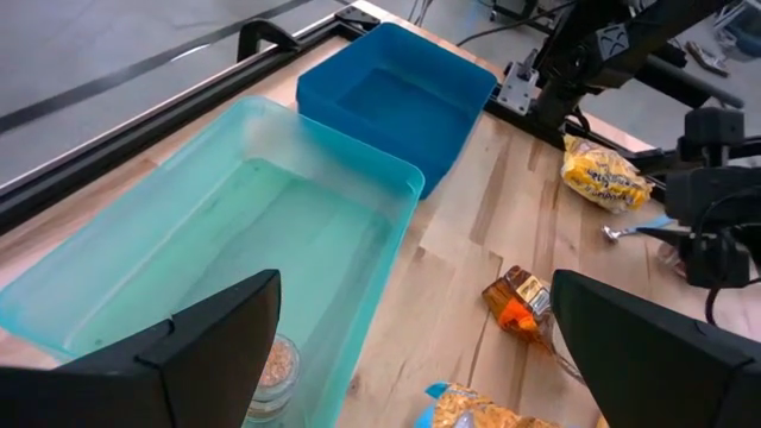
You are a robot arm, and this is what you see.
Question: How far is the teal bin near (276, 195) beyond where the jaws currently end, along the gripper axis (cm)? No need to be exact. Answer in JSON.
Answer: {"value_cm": 26}

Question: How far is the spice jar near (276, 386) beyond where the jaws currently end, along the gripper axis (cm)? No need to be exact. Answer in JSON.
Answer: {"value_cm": 7}

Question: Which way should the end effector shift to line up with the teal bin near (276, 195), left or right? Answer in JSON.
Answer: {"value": "left"}

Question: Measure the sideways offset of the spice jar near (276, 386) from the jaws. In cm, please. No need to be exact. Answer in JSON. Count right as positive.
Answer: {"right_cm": -7}

